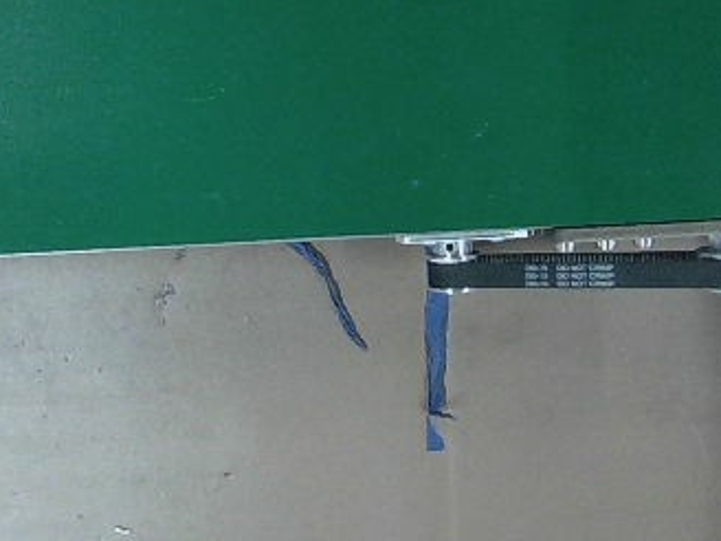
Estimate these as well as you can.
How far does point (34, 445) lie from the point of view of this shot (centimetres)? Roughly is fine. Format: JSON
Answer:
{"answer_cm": 45}
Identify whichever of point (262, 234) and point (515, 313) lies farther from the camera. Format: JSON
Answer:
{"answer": "point (515, 313)"}
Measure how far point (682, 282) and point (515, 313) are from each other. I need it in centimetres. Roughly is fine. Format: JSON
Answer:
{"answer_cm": 9}
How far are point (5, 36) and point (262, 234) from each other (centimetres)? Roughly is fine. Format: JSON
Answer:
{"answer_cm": 12}
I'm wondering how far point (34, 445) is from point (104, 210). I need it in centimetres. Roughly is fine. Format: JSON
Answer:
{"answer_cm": 14}
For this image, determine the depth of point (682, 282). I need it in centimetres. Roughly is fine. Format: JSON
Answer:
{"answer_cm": 38}
